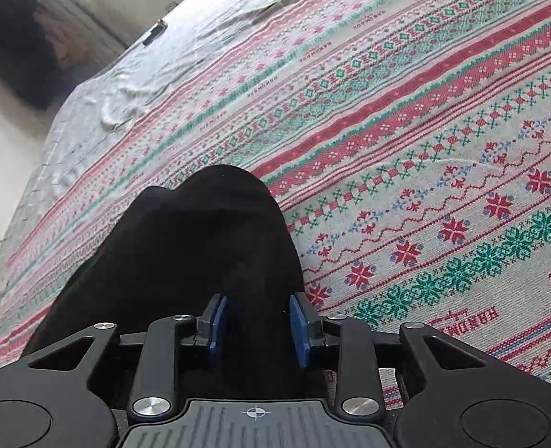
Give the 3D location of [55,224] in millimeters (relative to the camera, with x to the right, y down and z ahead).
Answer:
(-415, 2, 582)

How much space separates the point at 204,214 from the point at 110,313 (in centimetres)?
7.5

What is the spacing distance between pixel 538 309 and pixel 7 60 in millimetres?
2589

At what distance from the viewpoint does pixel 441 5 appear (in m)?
0.258

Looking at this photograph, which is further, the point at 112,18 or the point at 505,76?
the point at 112,18

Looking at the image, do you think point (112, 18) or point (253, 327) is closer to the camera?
point (253, 327)

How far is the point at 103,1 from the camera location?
1.813 metres

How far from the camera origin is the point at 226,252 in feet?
0.570

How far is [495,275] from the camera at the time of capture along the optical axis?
0.462ft

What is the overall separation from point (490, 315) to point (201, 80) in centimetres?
47.2

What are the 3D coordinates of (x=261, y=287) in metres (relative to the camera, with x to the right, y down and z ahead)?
(-0.006, 0.027, 0.150)

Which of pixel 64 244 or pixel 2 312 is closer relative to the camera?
pixel 64 244

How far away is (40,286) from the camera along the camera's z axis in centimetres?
47.6

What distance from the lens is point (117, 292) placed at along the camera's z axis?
0.165 metres

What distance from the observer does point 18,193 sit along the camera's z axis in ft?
5.382

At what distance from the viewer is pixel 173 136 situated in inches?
16.78

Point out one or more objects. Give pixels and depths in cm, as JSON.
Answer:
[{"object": "blanket", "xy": [448, 126], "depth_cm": 19.7}, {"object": "pants", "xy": [199, 240], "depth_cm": 19.1}]

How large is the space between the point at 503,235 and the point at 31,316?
1.938 ft
